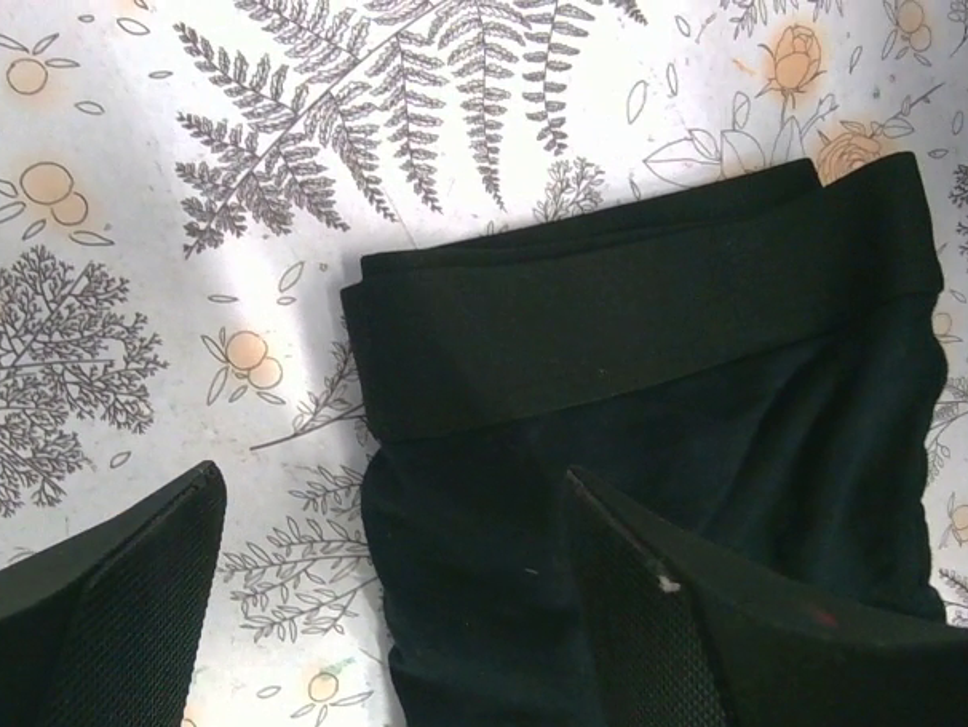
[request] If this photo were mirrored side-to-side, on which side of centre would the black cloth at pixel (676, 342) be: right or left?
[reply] left
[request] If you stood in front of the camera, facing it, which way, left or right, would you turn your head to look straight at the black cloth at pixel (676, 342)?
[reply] left
